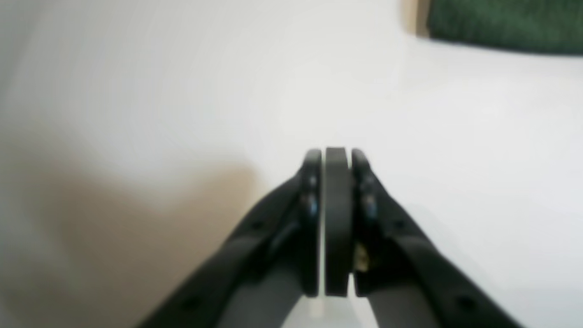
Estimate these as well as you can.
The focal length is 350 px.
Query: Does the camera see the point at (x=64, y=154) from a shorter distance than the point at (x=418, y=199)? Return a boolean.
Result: false
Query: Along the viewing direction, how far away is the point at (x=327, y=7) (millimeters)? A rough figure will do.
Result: 181
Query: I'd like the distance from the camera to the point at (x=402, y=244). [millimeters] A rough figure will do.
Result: 73
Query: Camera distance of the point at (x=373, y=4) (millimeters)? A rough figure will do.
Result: 172
